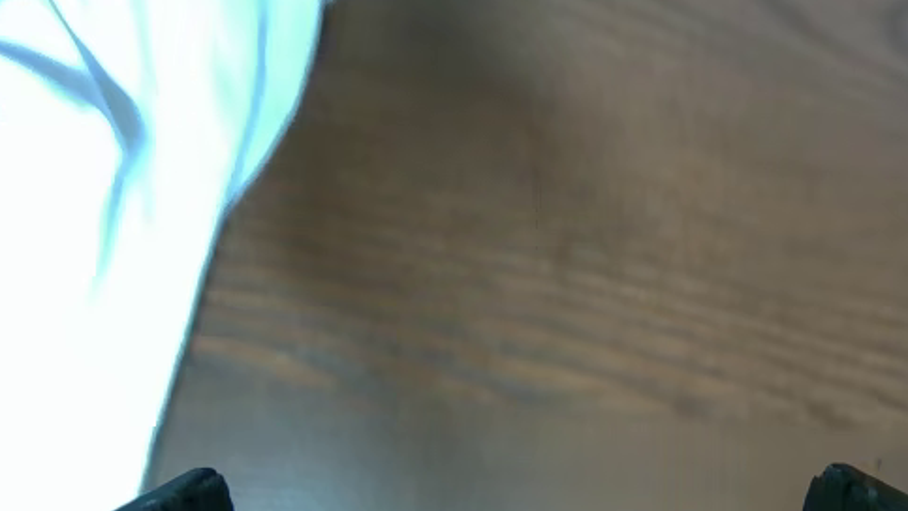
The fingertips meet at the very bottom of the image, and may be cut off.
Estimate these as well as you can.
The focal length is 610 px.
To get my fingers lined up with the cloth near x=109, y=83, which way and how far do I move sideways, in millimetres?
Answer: left 150
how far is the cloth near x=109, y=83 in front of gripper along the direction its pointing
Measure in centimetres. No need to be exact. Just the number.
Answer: 16
